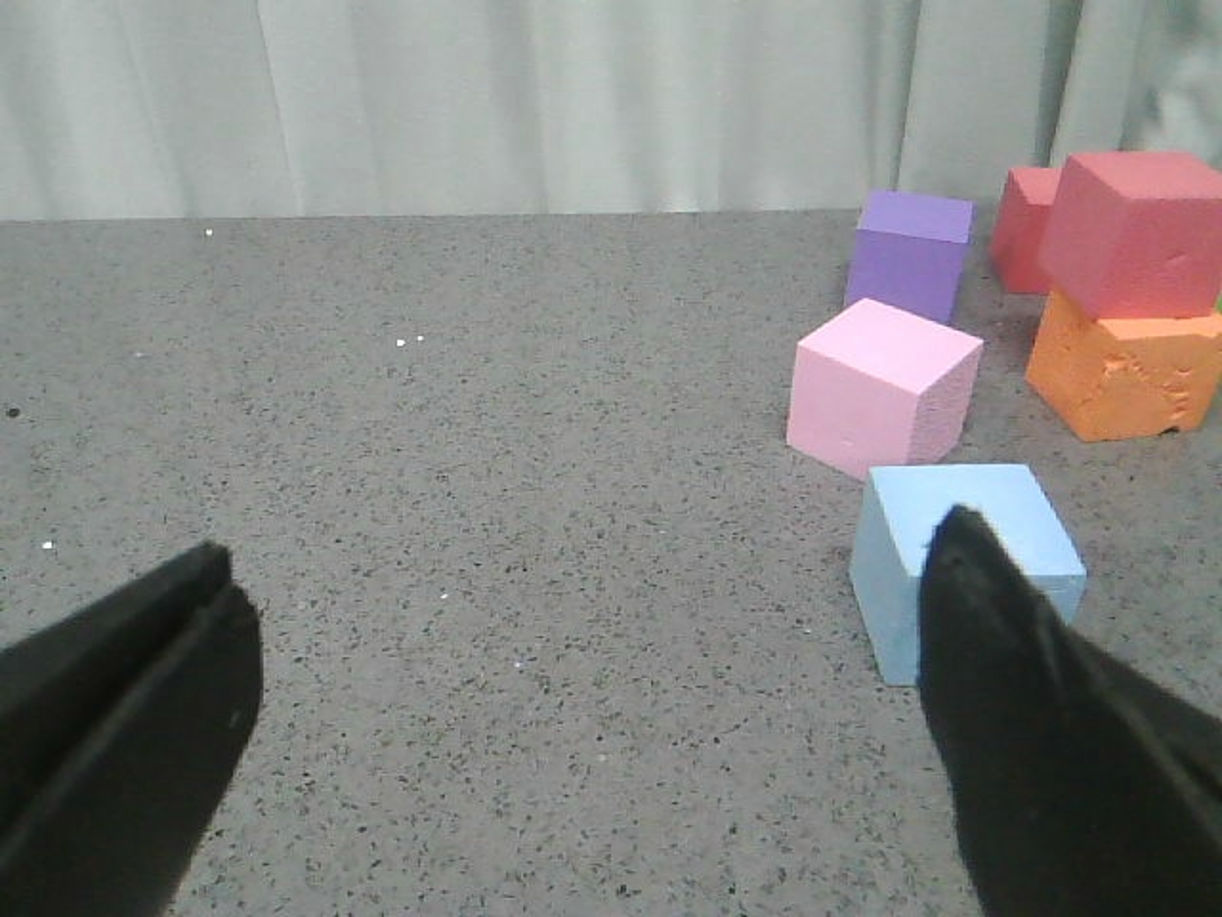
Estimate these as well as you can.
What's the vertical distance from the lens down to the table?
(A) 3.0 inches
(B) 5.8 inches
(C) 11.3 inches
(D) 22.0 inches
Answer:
C
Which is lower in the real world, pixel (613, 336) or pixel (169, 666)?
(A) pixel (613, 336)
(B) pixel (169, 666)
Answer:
A
